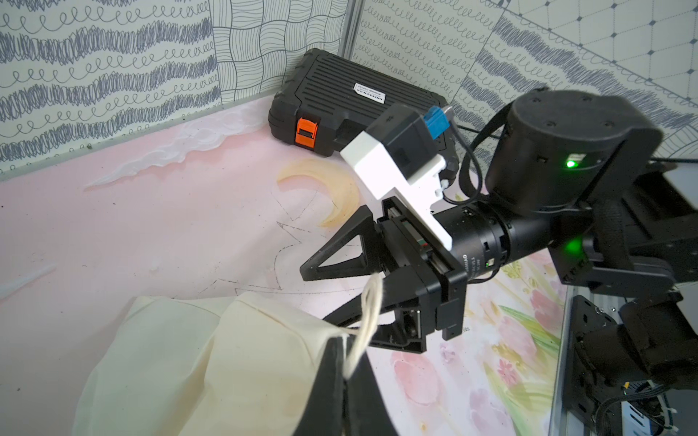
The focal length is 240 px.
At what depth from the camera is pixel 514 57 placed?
1.674 feet

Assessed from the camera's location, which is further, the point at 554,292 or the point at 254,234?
the point at 554,292

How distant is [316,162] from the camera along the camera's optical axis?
0.482 m

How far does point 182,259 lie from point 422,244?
30.6 centimetres

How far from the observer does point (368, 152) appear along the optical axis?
13.3 cm

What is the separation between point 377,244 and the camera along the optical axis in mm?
223

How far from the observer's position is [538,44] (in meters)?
0.479

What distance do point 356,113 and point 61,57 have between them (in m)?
0.418

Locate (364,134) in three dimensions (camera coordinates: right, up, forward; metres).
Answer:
(0.012, 0.044, 0.148)

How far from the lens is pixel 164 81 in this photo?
1.385 feet

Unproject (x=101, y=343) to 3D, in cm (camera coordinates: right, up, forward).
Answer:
(-25.1, -12.7, 25.3)

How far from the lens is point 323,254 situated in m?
0.212

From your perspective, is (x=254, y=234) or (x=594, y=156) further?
(x=254, y=234)

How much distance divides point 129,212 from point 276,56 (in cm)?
43.1

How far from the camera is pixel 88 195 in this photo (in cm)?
33.6

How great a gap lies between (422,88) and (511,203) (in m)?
0.583

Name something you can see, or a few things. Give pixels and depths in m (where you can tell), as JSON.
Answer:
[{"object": "soil bag", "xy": [197, 362]}, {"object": "white drawstring cord", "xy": [368, 314]}, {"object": "black ribbed hard case", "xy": [339, 109], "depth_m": 0.466}]

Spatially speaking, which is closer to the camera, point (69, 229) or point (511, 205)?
point (511, 205)
